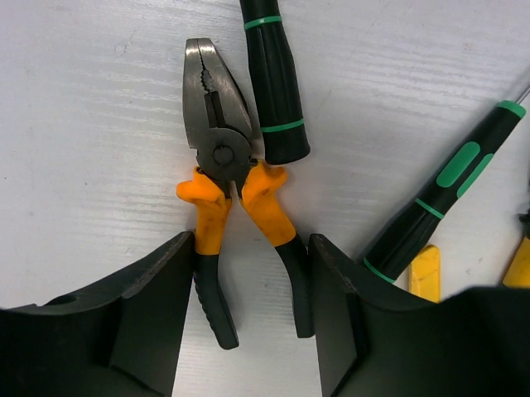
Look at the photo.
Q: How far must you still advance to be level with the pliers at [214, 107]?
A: 23 millimetres.
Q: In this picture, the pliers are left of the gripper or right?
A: Left.
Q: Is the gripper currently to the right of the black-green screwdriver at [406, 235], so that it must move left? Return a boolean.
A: False
